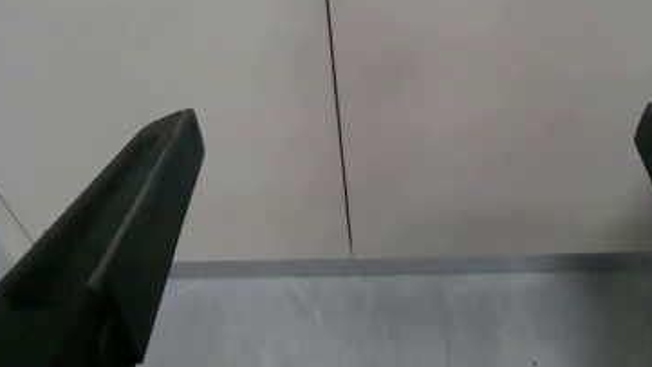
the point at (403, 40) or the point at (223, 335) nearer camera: the point at (403, 40)
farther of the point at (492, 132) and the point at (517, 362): the point at (517, 362)
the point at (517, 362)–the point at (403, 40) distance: 19.4 in
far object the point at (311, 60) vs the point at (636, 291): the point at (636, 291)
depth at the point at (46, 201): 28.2 in
